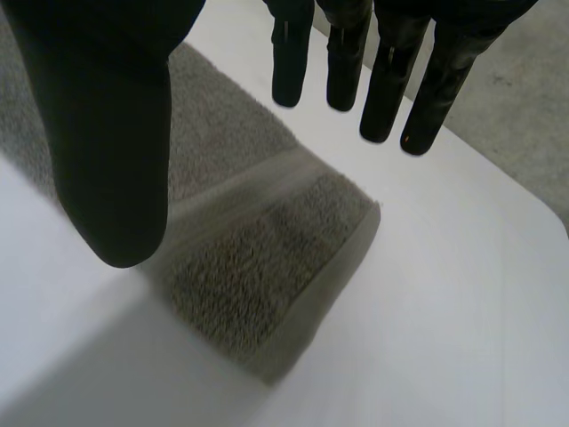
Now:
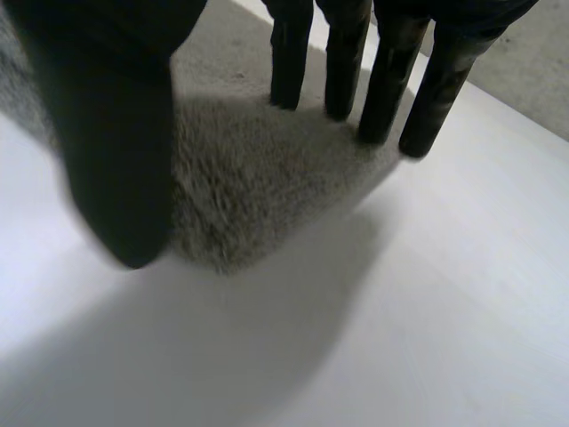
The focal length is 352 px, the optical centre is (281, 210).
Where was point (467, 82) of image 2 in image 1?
hidden
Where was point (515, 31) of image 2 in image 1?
hidden
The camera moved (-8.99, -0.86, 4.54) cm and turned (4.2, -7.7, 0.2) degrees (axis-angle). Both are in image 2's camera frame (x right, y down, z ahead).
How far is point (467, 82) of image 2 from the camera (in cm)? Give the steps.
Match in image 1: hidden, so can't triangulate
Depth by eye ≈ 58.6 cm
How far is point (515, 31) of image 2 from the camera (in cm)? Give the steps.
Match in image 1: hidden, so can't triangulate
Depth by eye ≈ 54.3 cm
